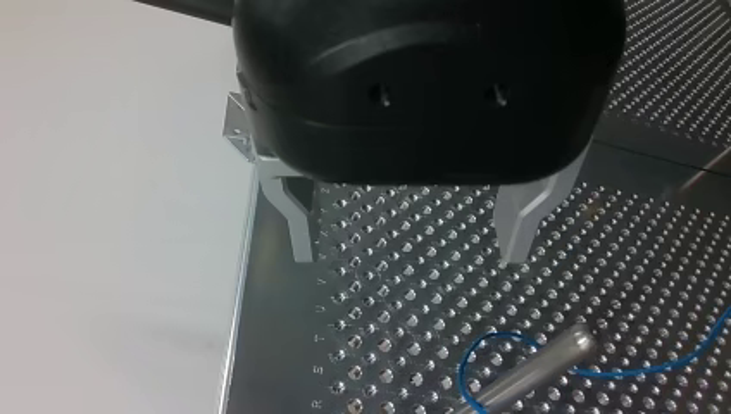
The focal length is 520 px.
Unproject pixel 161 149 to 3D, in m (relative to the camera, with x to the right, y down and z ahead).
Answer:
(-0.164, -0.058, 0.411)

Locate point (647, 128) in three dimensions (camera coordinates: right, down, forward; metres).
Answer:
(0.318, -0.109, 0.606)

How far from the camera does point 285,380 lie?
0.989ft

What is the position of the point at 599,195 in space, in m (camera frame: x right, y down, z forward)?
(0.217, -0.026, 0.501)

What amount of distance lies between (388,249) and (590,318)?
0.167 metres

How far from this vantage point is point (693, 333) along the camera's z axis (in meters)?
0.433

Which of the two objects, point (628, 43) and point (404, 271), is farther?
point (628, 43)

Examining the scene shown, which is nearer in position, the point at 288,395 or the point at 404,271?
the point at 288,395

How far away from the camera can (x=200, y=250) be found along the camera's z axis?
36.2cm

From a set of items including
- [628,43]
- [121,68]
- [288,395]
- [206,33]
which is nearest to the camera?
[288,395]

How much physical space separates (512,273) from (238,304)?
21.0cm

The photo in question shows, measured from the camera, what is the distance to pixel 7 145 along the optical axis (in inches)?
14.45

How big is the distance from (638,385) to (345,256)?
233mm

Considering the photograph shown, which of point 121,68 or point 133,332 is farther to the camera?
point 121,68

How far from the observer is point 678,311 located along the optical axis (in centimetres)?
44.2

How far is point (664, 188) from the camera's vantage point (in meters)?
0.544

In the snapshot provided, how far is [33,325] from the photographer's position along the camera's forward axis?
0.297 metres

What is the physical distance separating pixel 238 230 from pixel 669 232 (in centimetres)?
40.1

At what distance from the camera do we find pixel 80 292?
1.037 ft

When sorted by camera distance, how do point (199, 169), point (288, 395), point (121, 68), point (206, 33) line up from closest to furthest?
point (288, 395) → point (199, 169) → point (121, 68) → point (206, 33)

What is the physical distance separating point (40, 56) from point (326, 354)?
0.343 metres

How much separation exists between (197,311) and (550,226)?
0.296 meters

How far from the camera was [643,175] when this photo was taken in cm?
54.7
